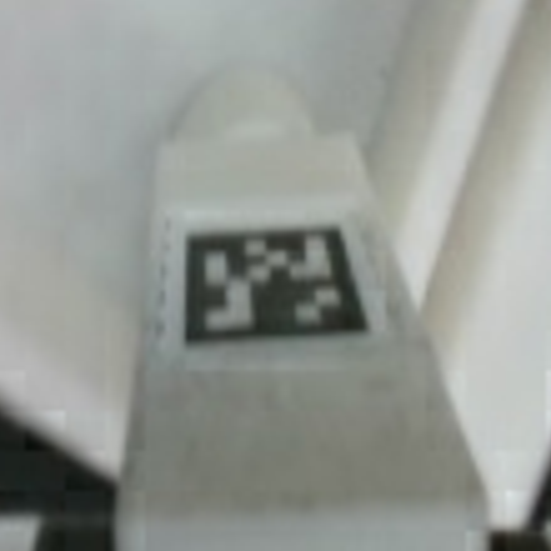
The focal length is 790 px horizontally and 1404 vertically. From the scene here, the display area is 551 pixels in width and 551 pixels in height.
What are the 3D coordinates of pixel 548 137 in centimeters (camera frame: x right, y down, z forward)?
(4.4, -1.3, 12.9)

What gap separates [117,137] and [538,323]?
0.254ft

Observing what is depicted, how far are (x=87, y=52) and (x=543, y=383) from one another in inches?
3.43

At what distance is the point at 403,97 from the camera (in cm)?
15.3

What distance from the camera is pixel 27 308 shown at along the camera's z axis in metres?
0.132

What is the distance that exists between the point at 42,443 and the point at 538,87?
0.101 metres

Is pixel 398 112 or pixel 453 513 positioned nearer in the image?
pixel 453 513

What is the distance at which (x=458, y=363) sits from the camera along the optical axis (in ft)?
0.446

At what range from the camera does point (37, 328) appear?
0.427ft

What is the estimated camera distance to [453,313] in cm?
13.4

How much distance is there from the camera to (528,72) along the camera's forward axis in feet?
0.419

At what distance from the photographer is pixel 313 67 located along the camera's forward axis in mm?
150

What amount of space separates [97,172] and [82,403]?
3.0cm

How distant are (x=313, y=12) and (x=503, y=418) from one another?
5.3 centimetres

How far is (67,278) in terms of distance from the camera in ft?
0.480

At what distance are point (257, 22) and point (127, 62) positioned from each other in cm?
2.5

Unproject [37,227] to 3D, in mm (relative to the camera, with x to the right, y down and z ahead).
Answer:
(-46, -5, 150)

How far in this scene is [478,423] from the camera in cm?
13.8

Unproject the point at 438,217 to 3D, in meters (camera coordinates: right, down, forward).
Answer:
(0.027, -0.006, 0.135)

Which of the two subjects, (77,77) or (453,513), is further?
(77,77)
